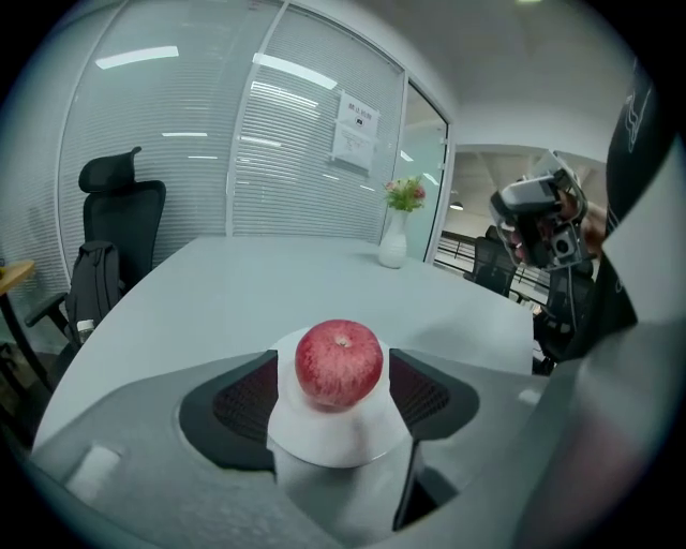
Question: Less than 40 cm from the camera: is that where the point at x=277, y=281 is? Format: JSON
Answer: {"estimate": true}

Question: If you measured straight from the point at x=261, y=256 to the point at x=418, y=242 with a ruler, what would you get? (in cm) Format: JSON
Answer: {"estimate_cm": 171.9}

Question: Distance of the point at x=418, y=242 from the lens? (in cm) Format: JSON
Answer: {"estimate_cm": 173.9}

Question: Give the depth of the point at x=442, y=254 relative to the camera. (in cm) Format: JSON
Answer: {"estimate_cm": 256.0}

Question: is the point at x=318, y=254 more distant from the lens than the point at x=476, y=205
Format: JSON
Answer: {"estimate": false}

